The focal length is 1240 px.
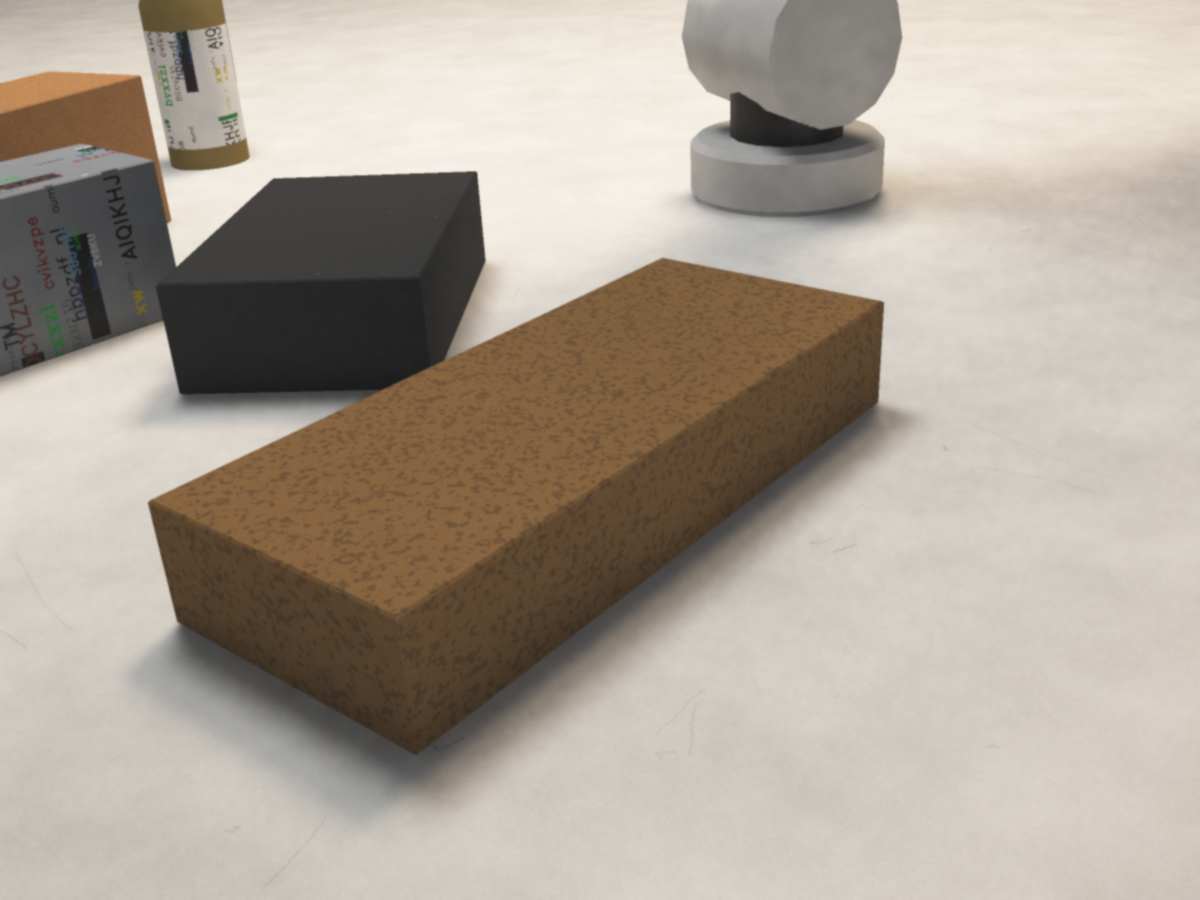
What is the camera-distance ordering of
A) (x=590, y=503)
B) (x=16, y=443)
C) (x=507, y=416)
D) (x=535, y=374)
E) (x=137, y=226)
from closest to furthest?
(x=590, y=503) → (x=507, y=416) → (x=535, y=374) → (x=16, y=443) → (x=137, y=226)

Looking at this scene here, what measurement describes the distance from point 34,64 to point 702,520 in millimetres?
1220

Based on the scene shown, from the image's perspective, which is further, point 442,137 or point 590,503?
point 442,137

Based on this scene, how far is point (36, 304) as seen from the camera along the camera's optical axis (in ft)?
1.820

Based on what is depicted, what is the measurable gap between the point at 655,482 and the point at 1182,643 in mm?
152

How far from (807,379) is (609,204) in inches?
13.70

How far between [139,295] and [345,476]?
28.7cm

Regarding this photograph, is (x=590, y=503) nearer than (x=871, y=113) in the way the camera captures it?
Yes

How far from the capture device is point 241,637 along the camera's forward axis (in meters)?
0.348

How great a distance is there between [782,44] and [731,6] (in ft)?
0.163

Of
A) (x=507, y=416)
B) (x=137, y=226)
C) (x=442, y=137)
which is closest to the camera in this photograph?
(x=507, y=416)

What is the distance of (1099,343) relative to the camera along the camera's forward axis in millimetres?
525

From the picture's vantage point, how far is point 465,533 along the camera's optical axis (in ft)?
1.071

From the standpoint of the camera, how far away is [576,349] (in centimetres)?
43.5

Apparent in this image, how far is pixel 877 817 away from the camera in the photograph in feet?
0.940

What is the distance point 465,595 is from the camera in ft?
1.023

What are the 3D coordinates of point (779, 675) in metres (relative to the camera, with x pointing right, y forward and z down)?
(0.048, 0.335, 0.061)

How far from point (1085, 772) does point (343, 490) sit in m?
0.207

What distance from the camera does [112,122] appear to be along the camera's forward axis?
2.321 feet

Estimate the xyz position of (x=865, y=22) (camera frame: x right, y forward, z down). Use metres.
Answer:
(0.145, 0.677, -0.233)

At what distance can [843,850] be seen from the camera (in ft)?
0.912

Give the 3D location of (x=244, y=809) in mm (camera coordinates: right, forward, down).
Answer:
(-86, 299, 87)
